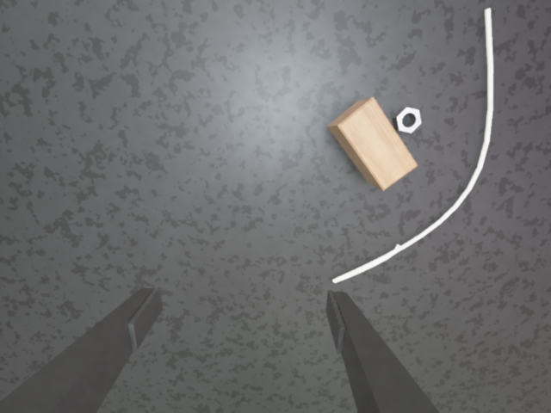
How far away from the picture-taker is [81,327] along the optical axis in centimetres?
29.9

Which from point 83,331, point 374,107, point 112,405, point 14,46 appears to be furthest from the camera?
point 112,405

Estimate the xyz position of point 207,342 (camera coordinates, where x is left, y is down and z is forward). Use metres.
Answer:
(0.078, 0.157, 0.306)

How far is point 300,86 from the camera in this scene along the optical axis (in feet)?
0.753

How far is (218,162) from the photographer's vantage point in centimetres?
24.7

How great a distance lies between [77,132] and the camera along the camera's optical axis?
23.8cm

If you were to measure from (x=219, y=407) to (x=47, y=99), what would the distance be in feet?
1.264

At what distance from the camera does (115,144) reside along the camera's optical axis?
0.793 feet

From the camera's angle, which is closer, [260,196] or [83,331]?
[260,196]

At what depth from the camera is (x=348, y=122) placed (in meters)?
0.199

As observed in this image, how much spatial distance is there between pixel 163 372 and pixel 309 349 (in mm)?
178

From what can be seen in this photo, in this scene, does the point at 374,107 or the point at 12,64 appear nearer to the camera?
the point at 374,107

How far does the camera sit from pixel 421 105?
0.235 metres

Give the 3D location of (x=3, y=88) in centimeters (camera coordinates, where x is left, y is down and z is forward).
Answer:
(23.3, -10.1, 22.7)

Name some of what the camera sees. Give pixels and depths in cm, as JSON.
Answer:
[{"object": "block", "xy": [373, 144], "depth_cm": 20.3}, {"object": "nut", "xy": [412, 123], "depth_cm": 23.3}]

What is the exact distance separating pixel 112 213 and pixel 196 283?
0.110m

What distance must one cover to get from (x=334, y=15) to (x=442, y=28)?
3.56 inches

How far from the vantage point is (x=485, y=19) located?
21.4cm
